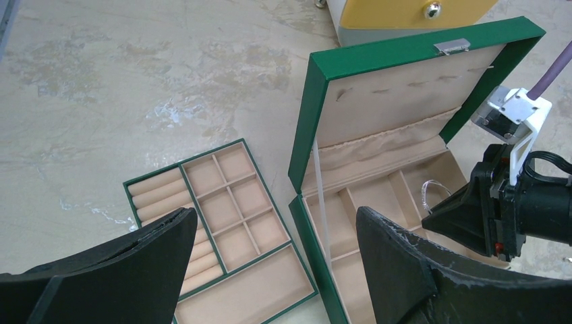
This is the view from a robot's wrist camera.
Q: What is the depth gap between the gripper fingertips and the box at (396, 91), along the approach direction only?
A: 0.154 metres.
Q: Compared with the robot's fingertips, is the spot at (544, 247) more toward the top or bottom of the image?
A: Bottom.
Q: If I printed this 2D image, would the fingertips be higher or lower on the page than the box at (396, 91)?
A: Lower.
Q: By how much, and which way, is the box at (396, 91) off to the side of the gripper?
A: Right by 0.108 metres.
